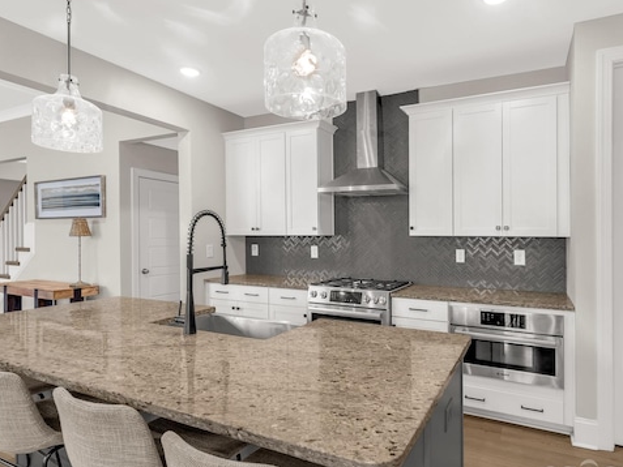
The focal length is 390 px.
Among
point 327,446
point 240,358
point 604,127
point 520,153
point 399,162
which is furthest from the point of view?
point 399,162

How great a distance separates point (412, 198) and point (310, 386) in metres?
2.49

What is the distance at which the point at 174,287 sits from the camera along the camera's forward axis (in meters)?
5.34

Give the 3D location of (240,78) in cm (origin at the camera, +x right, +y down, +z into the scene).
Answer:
(-61, -138, 353)

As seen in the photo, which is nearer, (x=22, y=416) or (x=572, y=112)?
(x=22, y=416)

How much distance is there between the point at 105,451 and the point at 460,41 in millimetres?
3012

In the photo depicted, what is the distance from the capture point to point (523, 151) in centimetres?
282

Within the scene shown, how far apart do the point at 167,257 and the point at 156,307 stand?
273cm

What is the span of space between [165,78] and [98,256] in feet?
7.83

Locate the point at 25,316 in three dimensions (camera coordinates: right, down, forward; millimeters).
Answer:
(-1636, 480, 2443)

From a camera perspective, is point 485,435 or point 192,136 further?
point 192,136

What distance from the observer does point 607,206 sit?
2289mm

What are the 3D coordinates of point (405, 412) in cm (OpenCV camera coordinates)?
(25, 47, 99)

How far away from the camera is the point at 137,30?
108 inches

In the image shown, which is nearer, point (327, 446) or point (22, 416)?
point (327, 446)

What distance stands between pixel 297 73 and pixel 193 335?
1254 millimetres

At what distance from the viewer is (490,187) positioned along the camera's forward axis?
298 cm

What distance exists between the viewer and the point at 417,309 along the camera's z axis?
3028 mm

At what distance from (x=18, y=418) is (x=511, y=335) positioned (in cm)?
271

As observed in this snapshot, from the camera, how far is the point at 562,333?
2.45 m

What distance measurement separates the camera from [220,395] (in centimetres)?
117

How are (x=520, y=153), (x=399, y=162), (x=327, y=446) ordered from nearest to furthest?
(x=327, y=446)
(x=520, y=153)
(x=399, y=162)

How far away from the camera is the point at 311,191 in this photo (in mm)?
3884
